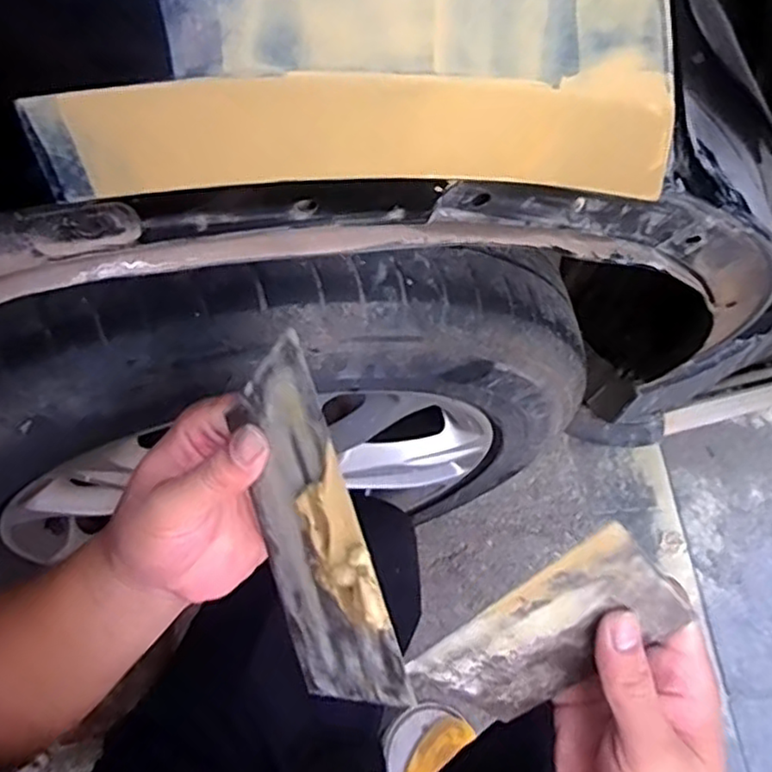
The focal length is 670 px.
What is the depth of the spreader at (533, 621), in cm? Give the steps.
Endpoints: (419, 699), (641, 547)
Physical size ≈ 13.0 cm
Size in pixels = √((641 - 419)² + (699 - 547)²) = 269 px
Depth = focal length · physical size / size in pixels = 670 · 13.0 / 269 = 32.4 cm
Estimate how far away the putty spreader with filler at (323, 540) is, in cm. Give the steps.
Endpoints: (280, 334), (402, 707)
Physical size ≈ 16.6 cm
Size in pixels = √((402 - 280)² + (707 - 334)²) = 392 px
Depth = focal length · physical size / size in pixels = 670 · 16.6 / 392 = 28.4 cm
